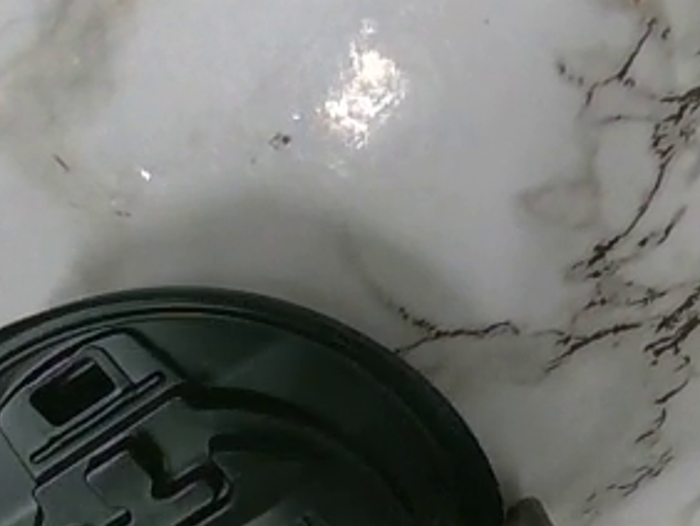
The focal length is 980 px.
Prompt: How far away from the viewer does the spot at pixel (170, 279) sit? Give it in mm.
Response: 150mm

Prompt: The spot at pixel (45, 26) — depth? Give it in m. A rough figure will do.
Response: 0.14m

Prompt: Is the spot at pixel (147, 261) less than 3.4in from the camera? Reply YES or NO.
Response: NO

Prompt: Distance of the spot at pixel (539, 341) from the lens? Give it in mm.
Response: 138mm

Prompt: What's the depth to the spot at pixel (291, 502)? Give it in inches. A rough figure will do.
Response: 6in

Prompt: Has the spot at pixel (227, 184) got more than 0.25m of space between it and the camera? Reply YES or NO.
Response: NO

